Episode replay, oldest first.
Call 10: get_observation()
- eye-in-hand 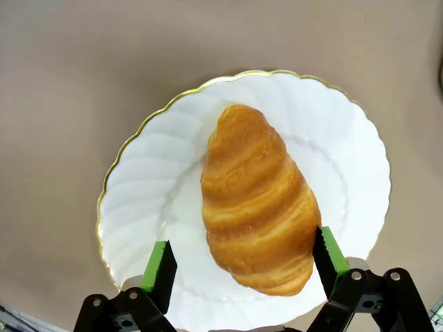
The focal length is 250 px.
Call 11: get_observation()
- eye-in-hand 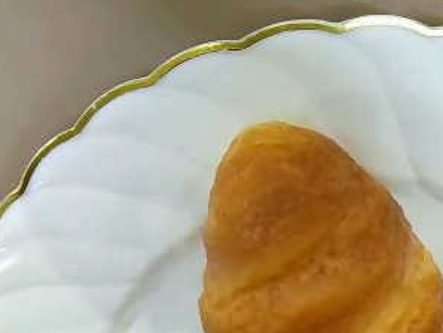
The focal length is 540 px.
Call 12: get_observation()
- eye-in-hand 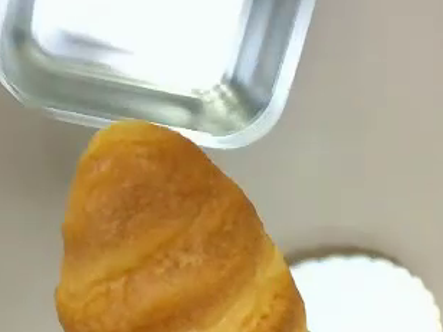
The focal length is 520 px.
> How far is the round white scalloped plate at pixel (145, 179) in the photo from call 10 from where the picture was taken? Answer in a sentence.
Its depth is about 5.7 in.
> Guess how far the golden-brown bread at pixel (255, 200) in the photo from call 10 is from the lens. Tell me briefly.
Around 5.0 in.
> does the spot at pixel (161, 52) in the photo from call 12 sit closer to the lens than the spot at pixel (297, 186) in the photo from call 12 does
Yes.
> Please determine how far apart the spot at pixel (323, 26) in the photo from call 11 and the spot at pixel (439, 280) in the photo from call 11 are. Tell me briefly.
roughly 2.4 in
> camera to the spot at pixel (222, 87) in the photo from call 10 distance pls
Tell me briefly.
About 5.2 in from the camera.
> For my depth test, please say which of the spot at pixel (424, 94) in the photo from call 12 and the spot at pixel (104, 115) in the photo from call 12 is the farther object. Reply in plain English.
The spot at pixel (424, 94) in the photo from call 12, I'd say.
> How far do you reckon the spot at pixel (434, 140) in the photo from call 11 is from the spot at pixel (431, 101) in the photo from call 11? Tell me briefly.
Close to 0.4 in.
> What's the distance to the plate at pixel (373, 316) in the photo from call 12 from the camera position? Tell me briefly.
14.2 in, roughly.
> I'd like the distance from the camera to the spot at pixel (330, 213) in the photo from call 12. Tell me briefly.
Approximately 13.0 in.
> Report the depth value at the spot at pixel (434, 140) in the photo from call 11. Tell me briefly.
Estimated at 4.7 in.
